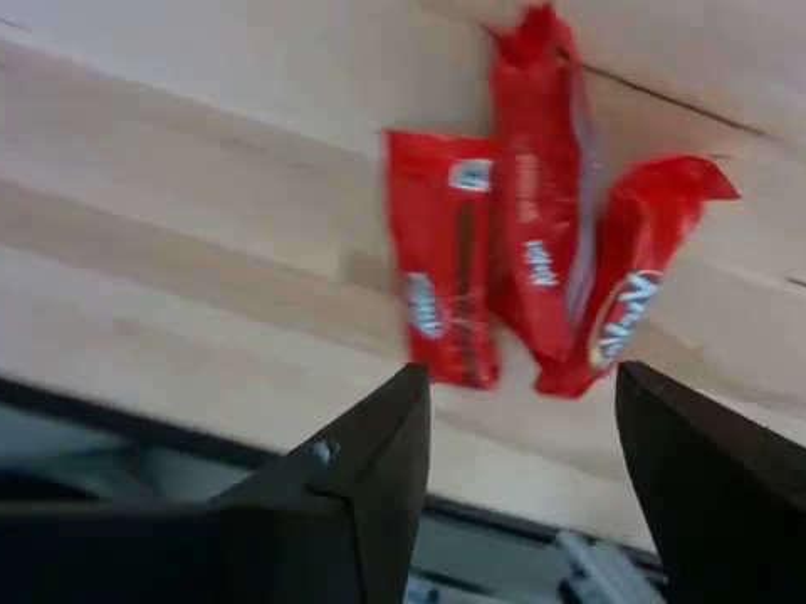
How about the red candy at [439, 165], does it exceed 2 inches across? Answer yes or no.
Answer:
no
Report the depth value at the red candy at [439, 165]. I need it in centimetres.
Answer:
Roughly 13.7 centimetres.
